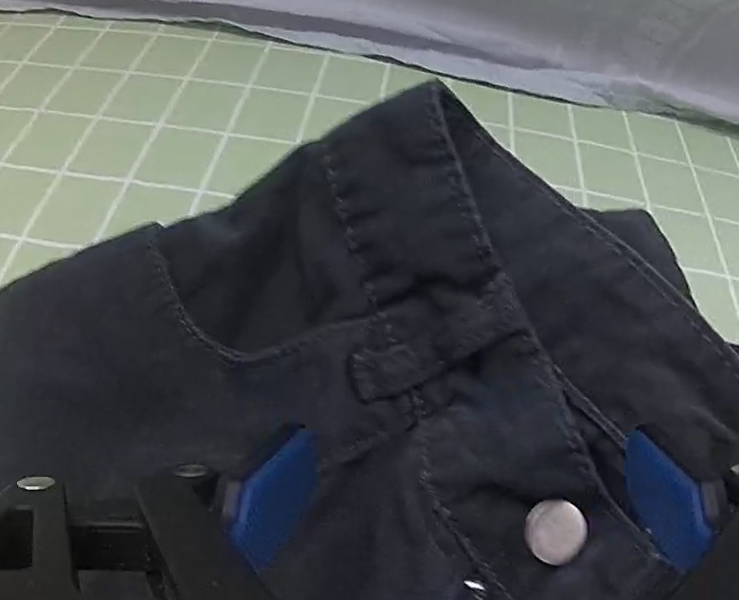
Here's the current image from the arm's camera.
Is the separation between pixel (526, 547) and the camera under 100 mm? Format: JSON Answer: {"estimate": false}
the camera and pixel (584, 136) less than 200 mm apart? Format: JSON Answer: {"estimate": false}
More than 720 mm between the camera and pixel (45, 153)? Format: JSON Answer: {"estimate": false}
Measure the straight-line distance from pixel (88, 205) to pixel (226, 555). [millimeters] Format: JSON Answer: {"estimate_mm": 262}
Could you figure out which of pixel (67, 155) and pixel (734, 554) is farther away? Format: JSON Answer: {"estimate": "pixel (67, 155)"}
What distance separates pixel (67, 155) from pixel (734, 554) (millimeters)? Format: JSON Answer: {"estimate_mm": 335}
